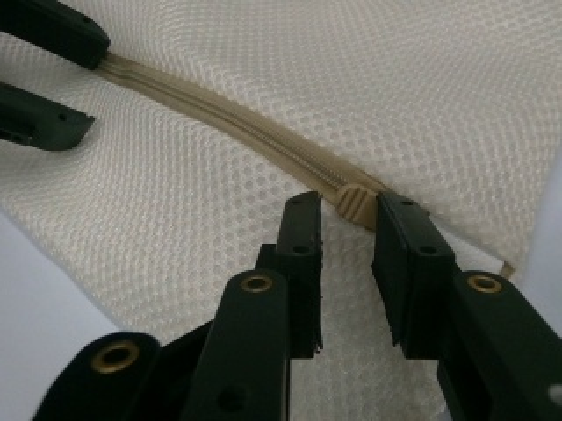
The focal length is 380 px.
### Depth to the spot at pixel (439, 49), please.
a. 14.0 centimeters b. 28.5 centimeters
a.

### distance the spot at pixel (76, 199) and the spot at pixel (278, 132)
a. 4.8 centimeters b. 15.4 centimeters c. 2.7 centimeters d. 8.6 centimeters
d.

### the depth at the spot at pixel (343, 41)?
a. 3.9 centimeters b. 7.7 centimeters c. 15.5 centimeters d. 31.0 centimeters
c.

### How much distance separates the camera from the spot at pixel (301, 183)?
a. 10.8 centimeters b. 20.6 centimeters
a.

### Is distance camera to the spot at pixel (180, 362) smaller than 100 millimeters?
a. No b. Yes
b.

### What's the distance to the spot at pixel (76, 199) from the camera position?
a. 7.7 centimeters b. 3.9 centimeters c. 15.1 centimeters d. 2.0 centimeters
c.

